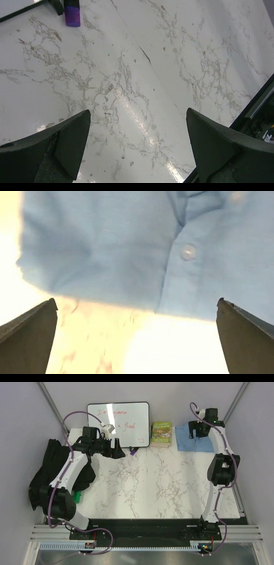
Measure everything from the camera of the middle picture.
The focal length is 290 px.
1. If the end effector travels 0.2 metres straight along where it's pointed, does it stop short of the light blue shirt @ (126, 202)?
no
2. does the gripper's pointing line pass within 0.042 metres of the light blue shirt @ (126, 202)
yes
